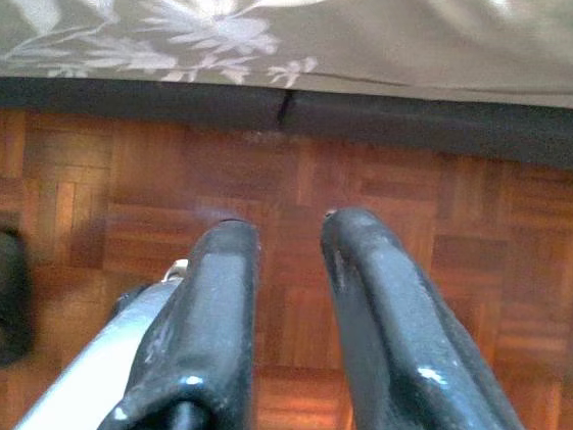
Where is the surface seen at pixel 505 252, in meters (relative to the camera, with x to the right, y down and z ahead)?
(0.392, 0.068, 0.732)

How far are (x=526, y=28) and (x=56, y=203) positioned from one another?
67.9cm

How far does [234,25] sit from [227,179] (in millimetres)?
378

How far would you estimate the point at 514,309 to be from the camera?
750 mm

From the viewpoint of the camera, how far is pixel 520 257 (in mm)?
737

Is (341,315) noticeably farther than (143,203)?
No

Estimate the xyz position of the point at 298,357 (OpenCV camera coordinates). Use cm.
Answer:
(2.0, 24.9, 71.1)

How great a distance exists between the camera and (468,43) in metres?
0.308

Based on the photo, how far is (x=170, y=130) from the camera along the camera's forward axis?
0.656 meters

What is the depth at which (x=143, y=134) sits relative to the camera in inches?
25.77

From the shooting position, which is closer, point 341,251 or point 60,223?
point 341,251

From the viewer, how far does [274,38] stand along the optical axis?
12.78 inches

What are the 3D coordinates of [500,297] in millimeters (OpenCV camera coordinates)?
(391, 151, 745)

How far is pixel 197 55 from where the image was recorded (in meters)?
0.365

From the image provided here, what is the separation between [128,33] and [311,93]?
216 mm

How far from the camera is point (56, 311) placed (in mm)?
685

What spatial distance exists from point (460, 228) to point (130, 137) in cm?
58.3

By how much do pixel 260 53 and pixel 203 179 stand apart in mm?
346

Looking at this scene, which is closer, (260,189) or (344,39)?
(344,39)

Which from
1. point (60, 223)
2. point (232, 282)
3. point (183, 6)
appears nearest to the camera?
point (232, 282)

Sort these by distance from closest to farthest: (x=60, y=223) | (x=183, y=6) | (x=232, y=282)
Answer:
(x=232, y=282) → (x=183, y=6) → (x=60, y=223)

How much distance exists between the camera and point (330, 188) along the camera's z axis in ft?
2.242

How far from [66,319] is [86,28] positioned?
534 millimetres
